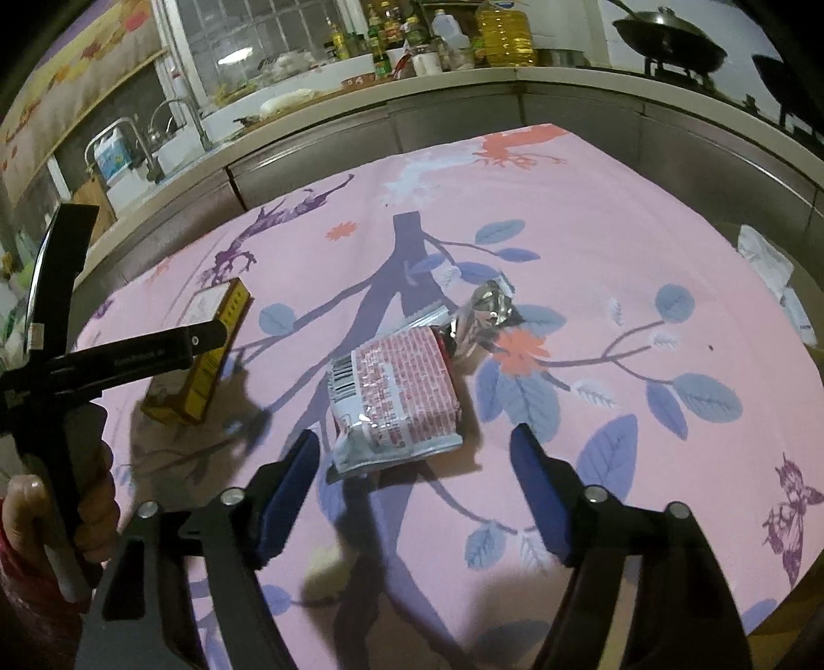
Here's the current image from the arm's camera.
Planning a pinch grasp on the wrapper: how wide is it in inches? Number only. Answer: 1.9
